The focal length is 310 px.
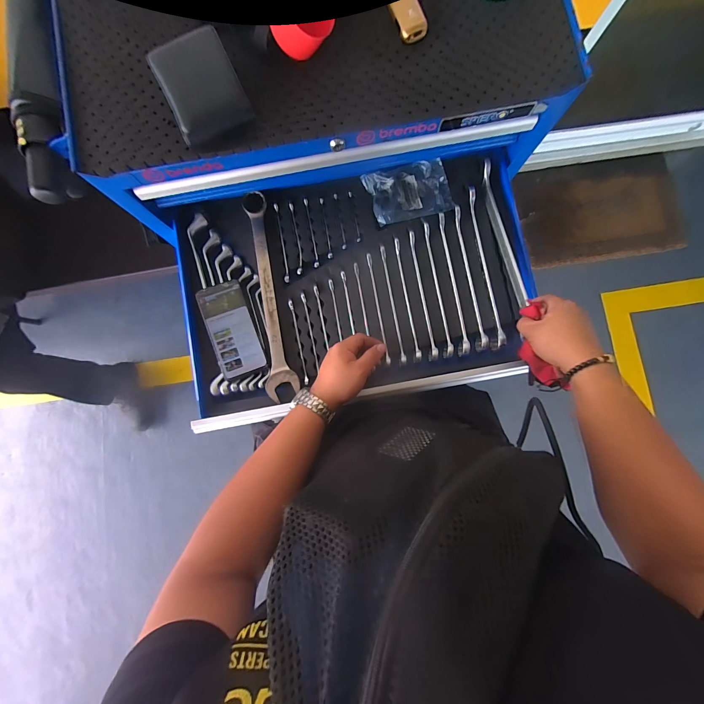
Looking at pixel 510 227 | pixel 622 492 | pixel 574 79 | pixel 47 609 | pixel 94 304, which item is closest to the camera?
pixel 622 492

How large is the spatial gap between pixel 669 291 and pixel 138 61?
184.5 cm

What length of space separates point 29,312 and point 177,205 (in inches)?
49.84

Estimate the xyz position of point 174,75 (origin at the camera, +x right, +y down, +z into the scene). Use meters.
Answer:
(-0.208, -0.324, 0.368)

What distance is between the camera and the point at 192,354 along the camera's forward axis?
0.524 m

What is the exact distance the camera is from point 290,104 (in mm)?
399

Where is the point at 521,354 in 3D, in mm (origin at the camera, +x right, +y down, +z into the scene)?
(251, 3, 466)

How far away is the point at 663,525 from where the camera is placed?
0.315 metres

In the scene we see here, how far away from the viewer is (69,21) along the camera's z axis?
1.322 feet

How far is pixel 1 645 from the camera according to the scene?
4.265 ft

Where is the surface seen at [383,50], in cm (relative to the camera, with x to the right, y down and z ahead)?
(4.2, -39.3, 41.0)

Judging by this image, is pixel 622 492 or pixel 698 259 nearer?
pixel 622 492

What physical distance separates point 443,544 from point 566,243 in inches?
61.14

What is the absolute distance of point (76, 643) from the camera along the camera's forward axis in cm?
124.5

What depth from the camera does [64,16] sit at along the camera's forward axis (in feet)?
1.328

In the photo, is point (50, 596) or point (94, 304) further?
point (50, 596)

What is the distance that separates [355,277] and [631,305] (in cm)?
140.3

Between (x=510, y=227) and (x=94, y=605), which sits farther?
(x=94, y=605)

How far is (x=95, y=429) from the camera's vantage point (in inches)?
53.03

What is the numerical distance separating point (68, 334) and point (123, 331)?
0.593 feet

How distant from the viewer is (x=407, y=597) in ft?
0.467

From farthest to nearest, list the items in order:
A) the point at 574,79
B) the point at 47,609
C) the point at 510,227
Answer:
the point at 47,609 > the point at 510,227 > the point at 574,79

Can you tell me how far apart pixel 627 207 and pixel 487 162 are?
1.340m
